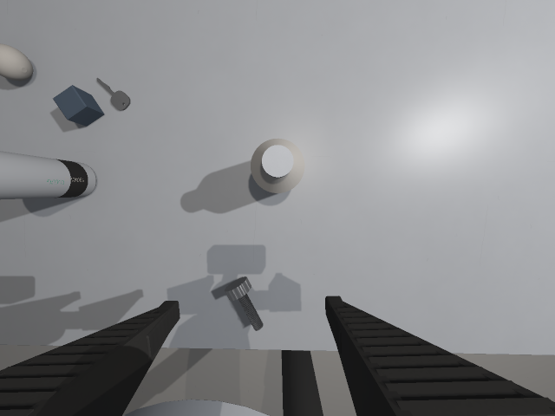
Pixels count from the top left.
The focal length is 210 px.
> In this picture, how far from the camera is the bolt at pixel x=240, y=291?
approx. 0.313 metres
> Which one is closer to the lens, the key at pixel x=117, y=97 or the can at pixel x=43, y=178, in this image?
the can
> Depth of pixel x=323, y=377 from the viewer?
approx. 1.336 metres
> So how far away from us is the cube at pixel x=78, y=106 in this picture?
approx. 0.294 metres
